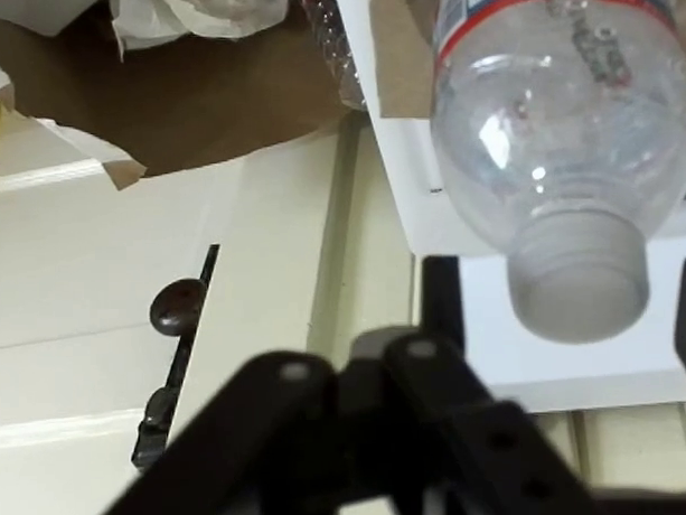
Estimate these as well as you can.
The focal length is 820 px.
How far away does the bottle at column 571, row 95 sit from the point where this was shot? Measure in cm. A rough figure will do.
The camera is 16cm from the bottle at column 571, row 95.
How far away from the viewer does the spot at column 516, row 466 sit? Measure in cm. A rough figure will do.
It's roughly 9cm from the lens.
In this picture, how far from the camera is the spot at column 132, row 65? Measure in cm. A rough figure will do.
63cm from the camera.
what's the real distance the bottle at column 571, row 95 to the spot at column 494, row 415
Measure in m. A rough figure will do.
~0.09m
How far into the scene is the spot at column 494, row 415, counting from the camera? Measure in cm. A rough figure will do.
It's about 10cm away.
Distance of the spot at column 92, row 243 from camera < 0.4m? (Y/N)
N
